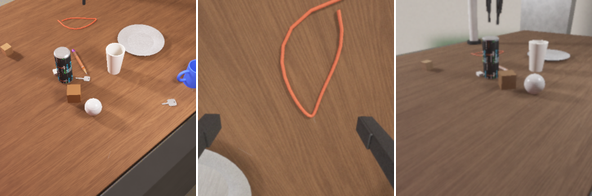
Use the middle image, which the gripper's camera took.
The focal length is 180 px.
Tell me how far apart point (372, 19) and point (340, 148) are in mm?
199

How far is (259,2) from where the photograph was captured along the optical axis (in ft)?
0.713

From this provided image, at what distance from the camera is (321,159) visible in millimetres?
309

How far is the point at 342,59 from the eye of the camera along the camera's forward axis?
0.812ft

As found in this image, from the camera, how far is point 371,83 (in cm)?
26.2

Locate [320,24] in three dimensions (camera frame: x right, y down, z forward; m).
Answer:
(0.032, -0.093, 0.230)

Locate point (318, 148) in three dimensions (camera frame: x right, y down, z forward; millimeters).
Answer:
(37, 81, 300)

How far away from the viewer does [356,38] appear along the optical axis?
238 millimetres

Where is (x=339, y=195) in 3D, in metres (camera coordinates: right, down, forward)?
(0.080, 0.176, 0.341)

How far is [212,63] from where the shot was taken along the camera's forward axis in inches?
9.55

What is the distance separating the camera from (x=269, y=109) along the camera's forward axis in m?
0.271

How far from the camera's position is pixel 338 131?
0.953 ft

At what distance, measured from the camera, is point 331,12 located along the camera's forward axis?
0.739 ft

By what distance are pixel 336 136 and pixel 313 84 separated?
0.095 metres
